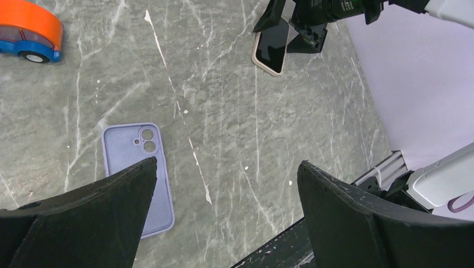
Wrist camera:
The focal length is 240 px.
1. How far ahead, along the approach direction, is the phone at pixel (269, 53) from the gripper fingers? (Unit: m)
Approximately 0.371 m.
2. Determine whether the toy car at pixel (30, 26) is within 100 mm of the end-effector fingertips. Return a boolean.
False
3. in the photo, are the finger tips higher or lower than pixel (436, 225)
Higher.
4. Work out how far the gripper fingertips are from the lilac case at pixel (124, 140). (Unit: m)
Approximately 0.229 m.
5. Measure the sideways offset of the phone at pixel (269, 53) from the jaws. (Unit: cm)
Right: 7.1 cm.
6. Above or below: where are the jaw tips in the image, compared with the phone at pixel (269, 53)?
Below.
